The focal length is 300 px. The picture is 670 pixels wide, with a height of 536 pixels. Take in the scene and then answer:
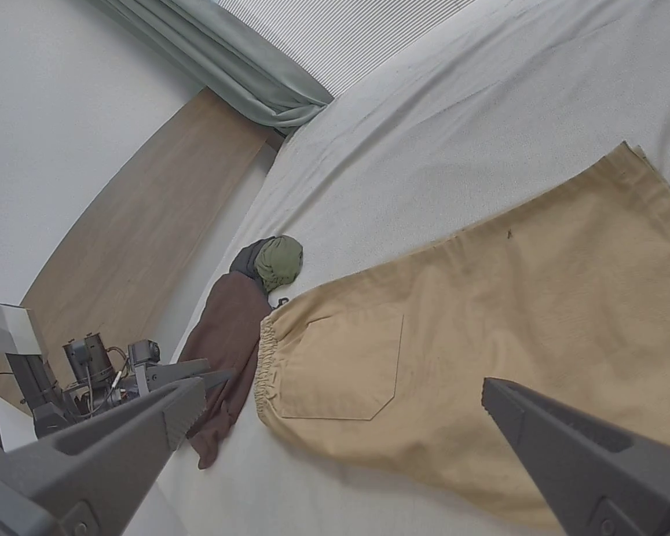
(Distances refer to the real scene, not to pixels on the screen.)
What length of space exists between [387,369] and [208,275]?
0.960 metres

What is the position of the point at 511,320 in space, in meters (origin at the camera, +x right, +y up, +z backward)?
(0.144, -0.046, -0.226)

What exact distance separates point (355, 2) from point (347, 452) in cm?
137.1

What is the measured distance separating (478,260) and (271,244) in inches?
17.57

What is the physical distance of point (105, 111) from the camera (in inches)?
35.87

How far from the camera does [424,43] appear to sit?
0.791m

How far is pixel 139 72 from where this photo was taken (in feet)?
3.342

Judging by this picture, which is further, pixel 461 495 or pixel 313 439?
pixel 313 439

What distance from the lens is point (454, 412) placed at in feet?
0.664

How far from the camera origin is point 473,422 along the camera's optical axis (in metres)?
0.187

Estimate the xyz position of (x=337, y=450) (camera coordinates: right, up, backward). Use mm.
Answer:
(2, -156, -239)

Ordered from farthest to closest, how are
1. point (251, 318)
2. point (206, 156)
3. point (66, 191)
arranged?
point (206, 156)
point (66, 191)
point (251, 318)

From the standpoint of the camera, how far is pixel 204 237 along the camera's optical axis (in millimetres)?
1096

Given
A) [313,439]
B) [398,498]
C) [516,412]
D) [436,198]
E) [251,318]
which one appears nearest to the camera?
[516,412]

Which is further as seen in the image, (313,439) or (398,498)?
(313,439)

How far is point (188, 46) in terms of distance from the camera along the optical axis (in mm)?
998

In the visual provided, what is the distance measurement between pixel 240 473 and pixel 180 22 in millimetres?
1509

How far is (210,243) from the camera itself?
1.112m

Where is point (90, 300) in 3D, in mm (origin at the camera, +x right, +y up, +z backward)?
(-749, -117, -775)

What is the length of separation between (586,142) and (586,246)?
0.128m

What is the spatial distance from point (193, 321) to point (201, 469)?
526mm

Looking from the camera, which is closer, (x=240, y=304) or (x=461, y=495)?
(x=461, y=495)

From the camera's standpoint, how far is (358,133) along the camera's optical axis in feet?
2.344
